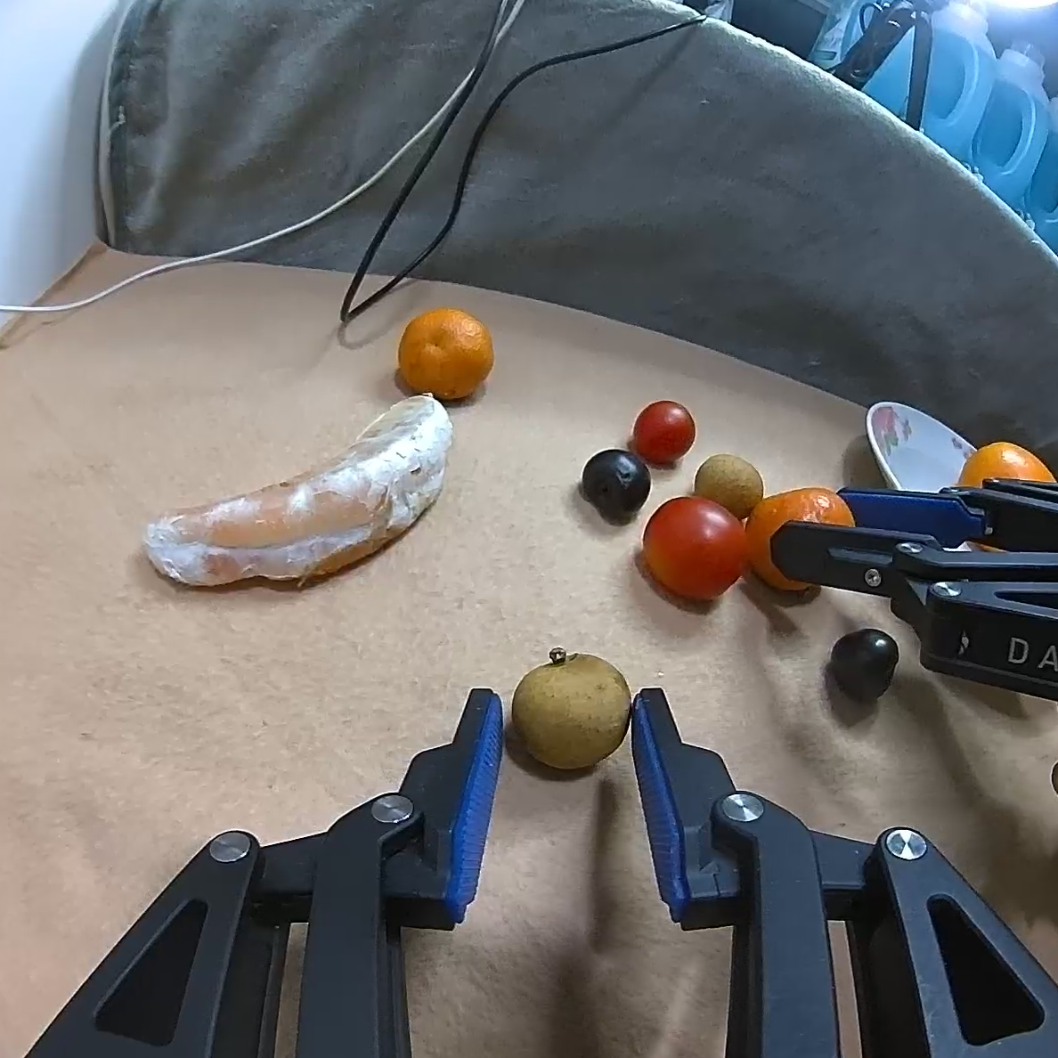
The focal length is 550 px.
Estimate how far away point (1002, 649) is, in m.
0.09
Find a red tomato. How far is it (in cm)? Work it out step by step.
Location: (694, 540)
Edge pixels: (646, 528), (743, 567)
Size in pixels = sqrt((743 - 646)**2 + (567 - 528)**2) = 105 px
Physical size ~ 3.2 cm
Depth = focal length * physical size / size in pixels = 550 * 3.2 / 105 = 16.8 cm
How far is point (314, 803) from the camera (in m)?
0.10
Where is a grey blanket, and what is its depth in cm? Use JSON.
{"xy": [694, 186], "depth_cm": 22.6}
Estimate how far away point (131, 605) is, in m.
0.11
